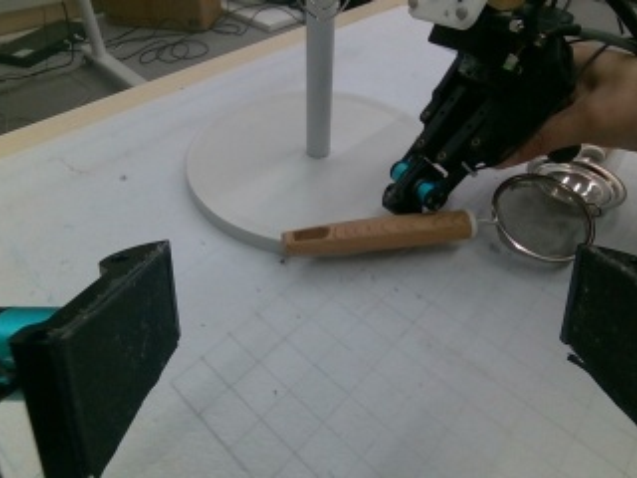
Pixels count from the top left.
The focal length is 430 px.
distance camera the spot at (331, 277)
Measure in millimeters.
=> Looks like 276 millimeters.
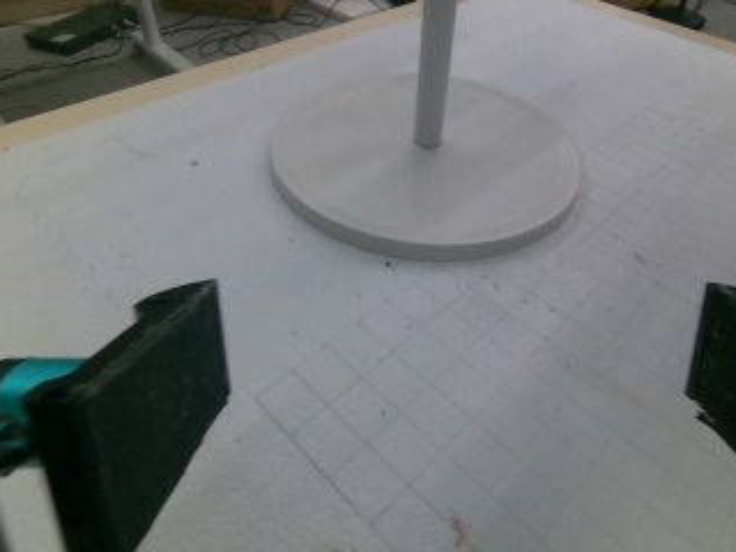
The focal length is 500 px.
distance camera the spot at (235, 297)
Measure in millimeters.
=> Looks like 255 millimeters.
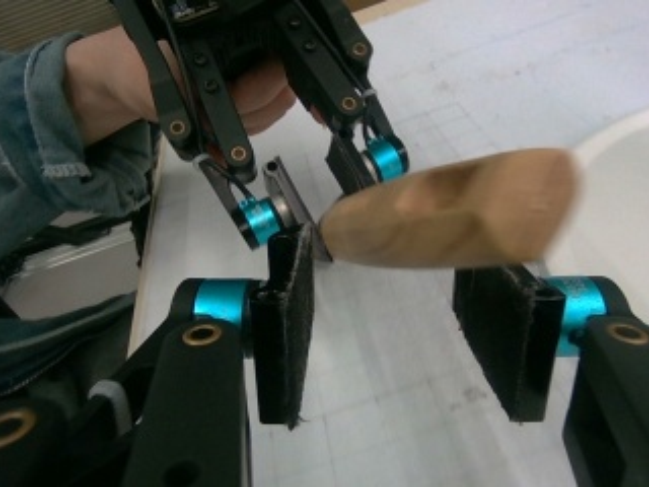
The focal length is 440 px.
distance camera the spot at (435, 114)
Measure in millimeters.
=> Looks like 320 millimeters.
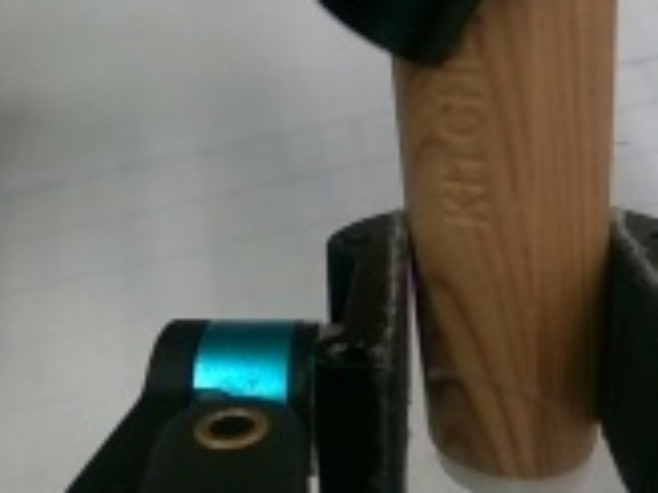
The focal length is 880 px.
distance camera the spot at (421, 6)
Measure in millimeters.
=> Looks like 69 millimeters.
